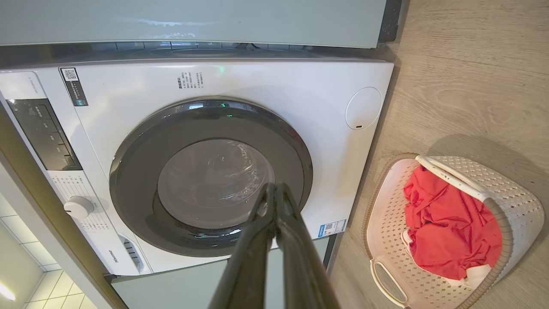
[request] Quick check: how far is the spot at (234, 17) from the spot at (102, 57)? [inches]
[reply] Close to 10 in.
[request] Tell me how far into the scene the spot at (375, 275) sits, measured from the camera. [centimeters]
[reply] Close to 47 cm.
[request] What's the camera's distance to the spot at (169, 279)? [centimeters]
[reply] About 67 cm.
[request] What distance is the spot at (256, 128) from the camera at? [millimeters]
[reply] Somewhere near 459 mm.
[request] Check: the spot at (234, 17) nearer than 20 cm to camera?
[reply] No
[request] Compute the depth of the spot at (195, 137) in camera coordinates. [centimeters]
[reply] The camera is 45 cm from the spot at (195, 137).
